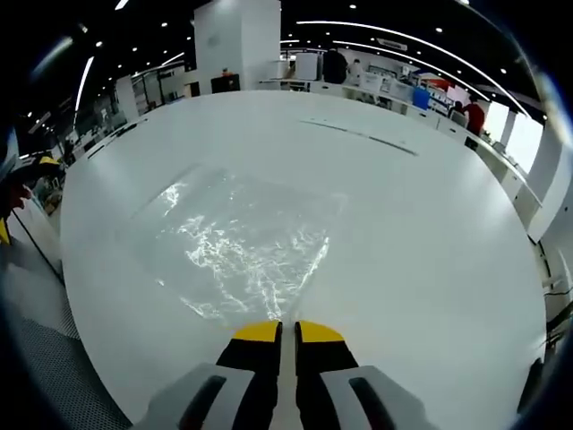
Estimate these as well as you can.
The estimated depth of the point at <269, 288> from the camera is 6 inches.
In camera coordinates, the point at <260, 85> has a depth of 85 inches.
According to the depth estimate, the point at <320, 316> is 5 inches from the camera.
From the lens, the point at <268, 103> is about 24 inches away.
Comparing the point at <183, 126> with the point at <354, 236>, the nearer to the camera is the point at <354, 236>.
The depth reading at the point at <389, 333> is 5 inches.
